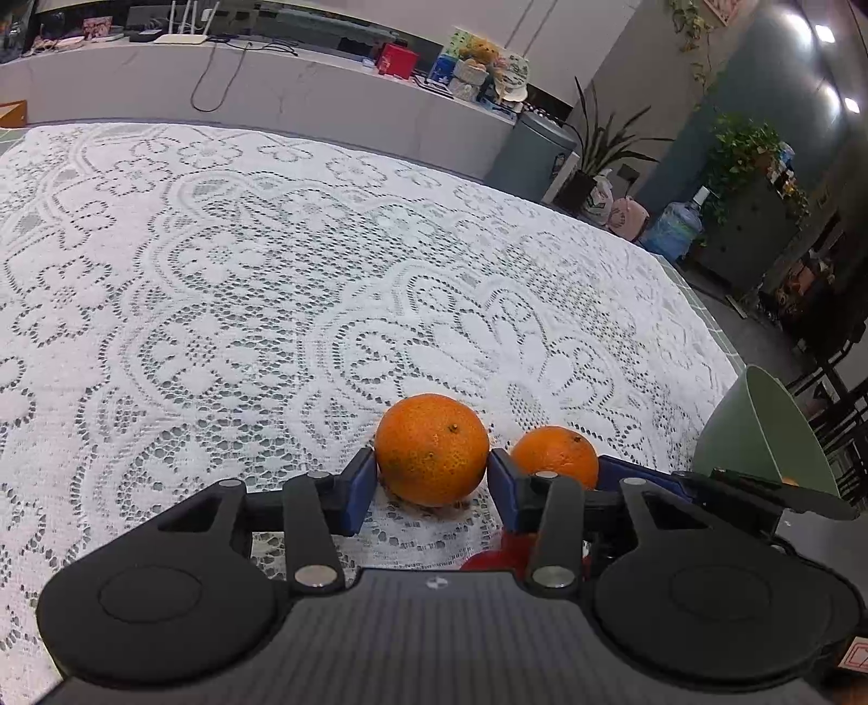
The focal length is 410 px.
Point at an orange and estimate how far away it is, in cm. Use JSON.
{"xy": [429, 441], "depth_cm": 14.3}
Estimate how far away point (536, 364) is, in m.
0.27
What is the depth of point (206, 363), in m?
0.17
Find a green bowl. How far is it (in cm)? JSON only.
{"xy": [758, 434], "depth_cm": 18.8}
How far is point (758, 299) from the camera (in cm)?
294.8
